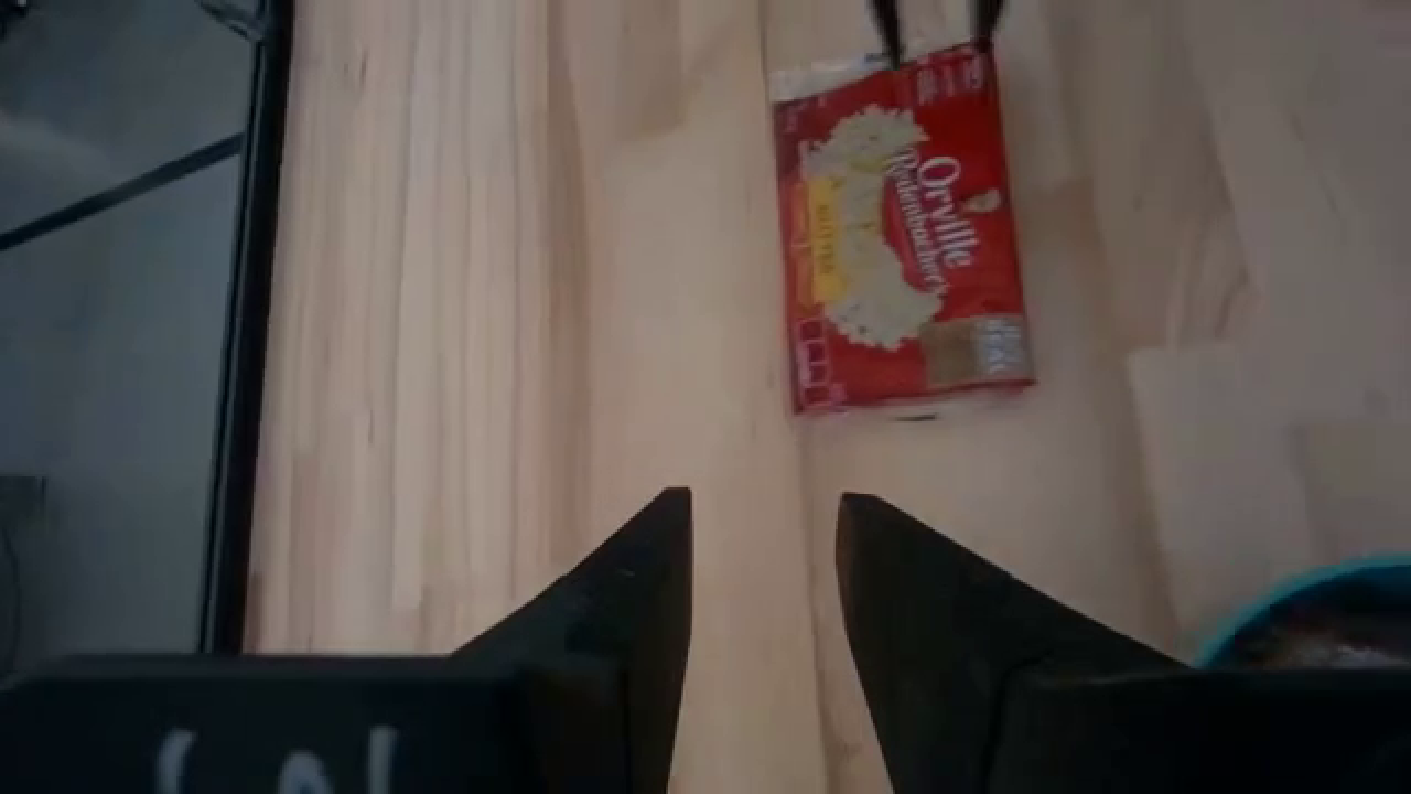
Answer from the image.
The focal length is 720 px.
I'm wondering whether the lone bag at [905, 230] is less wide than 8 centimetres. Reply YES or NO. NO
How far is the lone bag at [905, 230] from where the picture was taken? approximately 31.7 centimetres
